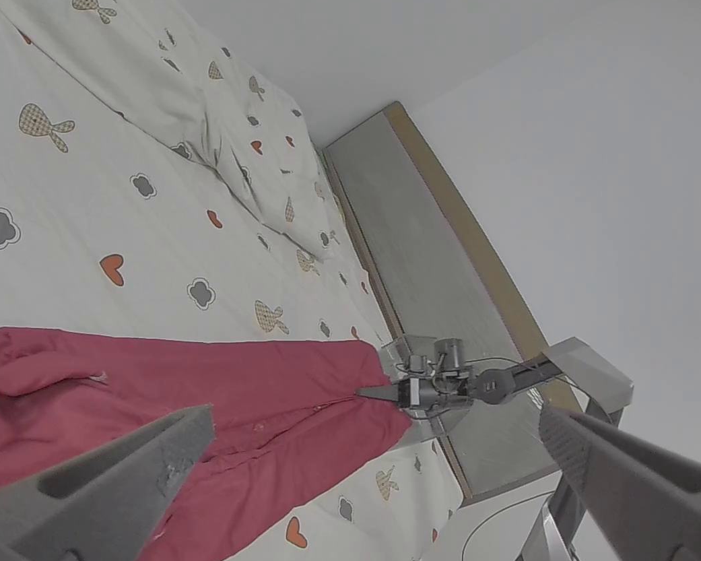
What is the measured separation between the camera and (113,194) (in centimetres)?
42.5

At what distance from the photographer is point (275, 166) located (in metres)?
0.84

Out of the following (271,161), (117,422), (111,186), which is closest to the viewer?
(117,422)

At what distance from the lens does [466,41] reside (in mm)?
1200

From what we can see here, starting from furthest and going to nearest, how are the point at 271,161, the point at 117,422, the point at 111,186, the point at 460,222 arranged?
the point at 460,222 → the point at 271,161 → the point at 111,186 → the point at 117,422

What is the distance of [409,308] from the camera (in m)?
1.15

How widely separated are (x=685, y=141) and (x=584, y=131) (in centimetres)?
42.0

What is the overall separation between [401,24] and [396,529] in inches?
58.20

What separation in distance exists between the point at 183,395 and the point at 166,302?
5.34 inches

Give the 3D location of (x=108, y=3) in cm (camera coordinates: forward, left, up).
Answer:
(43.1, 44.1, 47.3)

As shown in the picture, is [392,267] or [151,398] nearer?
[151,398]

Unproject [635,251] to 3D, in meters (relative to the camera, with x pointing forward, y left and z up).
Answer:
(0.984, -0.975, 0.078)

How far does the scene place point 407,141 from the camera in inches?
53.26

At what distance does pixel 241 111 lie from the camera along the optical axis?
2.756ft

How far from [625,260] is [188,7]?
1.60 m

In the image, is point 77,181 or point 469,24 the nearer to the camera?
point 77,181

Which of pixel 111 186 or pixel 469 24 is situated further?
pixel 469 24

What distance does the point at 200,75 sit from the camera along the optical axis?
70.1cm

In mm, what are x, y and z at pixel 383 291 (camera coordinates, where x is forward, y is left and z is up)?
(1210, -114, -41)

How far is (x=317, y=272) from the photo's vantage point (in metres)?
0.90

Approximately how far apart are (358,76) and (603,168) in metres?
1.01

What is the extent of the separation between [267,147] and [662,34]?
1.82 m

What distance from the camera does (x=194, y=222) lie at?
0.56m
